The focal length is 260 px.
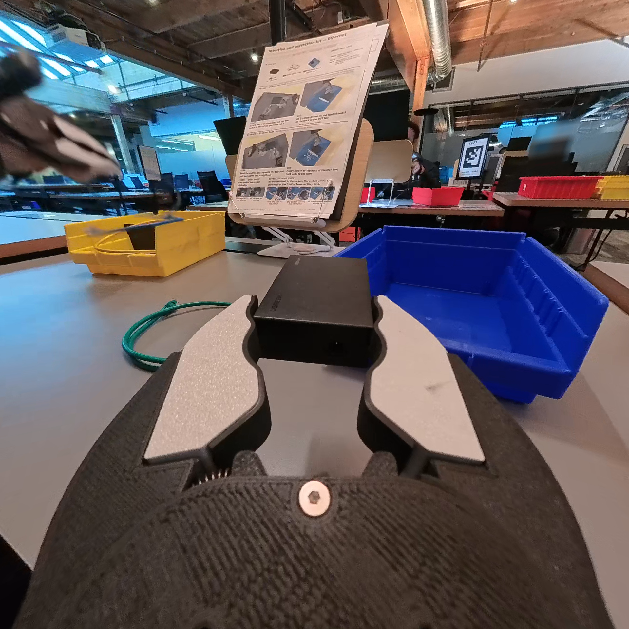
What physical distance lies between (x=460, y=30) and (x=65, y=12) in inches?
237.84

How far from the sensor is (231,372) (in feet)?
0.269

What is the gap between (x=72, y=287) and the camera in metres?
0.501

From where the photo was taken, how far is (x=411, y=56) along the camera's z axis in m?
4.705

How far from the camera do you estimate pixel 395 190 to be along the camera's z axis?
2134 mm

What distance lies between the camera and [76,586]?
0.140ft

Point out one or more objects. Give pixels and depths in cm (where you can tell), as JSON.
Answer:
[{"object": "yellow cord coil", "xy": [112, 250]}, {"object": "blue bin", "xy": [561, 306], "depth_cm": 22.5}, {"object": "grey table", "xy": [68, 340], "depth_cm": 33.3}, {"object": "yellow bin", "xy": [190, 245], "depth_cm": 60.7}, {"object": "tilted stand", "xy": [357, 170], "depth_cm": 53.4}, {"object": "green cord", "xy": [136, 337]}]

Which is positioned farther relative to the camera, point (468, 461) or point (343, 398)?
point (343, 398)

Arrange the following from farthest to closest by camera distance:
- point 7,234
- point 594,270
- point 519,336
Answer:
point 7,234 → point 594,270 → point 519,336

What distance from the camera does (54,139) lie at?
15.48 inches

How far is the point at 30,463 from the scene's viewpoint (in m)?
0.187

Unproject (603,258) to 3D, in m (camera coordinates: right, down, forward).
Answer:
(3.378, -0.653, 3.087)

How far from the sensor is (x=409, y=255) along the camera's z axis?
1.548 feet

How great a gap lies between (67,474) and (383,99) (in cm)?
187.3

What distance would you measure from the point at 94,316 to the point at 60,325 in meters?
0.039

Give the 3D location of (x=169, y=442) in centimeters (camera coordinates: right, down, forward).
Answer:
(-3.5, 3.1, 6.3)

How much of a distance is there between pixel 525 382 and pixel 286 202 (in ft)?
1.774

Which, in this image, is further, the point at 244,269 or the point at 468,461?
the point at 244,269
